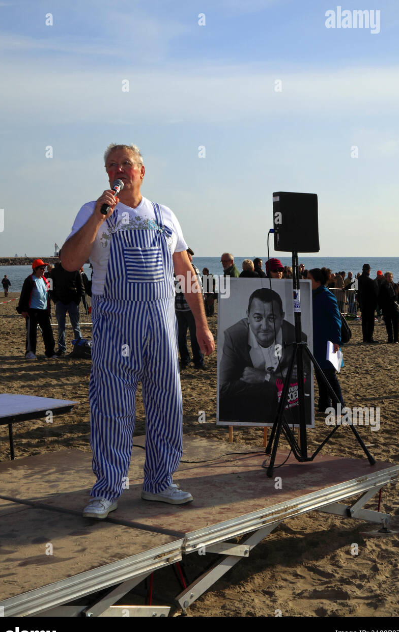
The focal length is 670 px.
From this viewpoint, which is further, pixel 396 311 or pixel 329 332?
pixel 396 311

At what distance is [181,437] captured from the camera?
373cm

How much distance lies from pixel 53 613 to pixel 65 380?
7.85 meters

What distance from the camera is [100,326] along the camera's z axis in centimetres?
348

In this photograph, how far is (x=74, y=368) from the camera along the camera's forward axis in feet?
38.6

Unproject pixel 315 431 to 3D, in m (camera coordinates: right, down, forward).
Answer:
(1.25, 1.24, 7.21)

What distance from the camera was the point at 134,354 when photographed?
3459 mm

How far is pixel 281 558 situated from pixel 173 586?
738 mm

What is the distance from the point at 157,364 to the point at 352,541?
6.52 ft

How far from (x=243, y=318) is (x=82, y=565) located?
3.21m

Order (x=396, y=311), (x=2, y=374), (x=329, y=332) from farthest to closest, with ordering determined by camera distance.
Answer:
(x=396, y=311), (x=2, y=374), (x=329, y=332)

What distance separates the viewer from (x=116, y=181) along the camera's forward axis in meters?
3.36

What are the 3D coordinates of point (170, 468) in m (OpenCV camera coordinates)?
(-0.16, 0.85, 3.73)

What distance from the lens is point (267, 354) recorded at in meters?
5.79

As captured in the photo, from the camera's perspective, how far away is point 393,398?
30.5 ft

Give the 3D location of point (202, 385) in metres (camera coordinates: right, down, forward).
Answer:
(0.05, 1.06, 10.11)

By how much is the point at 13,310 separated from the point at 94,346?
989 inches

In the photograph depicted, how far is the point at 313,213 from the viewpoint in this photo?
15.9 ft

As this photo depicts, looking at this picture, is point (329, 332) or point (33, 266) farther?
point (33, 266)

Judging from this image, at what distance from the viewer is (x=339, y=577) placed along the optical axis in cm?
387

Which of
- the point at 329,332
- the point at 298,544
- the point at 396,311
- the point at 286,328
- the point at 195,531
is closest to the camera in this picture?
the point at 195,531
